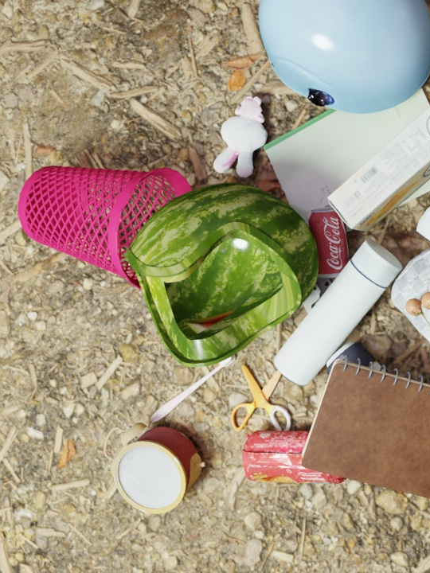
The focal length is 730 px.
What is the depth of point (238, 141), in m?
1.103
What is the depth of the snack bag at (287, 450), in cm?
106.3
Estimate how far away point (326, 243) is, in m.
1.031
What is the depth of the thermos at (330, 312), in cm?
104.4
